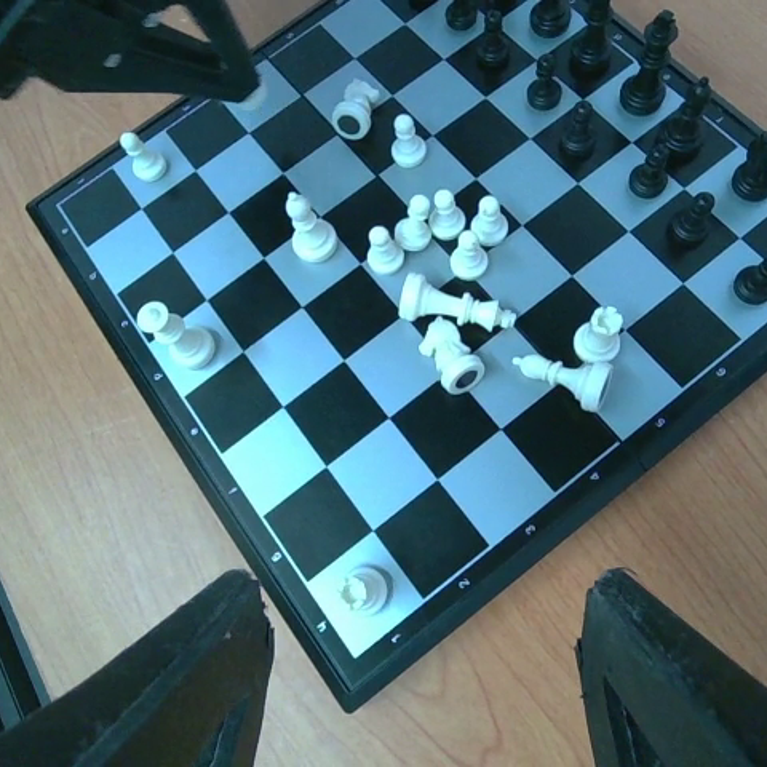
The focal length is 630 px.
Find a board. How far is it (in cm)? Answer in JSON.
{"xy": [325, 440], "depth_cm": 25.2}
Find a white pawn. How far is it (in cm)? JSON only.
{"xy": [147, 160], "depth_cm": 29.4}
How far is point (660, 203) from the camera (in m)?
0.265
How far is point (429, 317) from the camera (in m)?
0.262
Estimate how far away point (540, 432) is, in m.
0.243
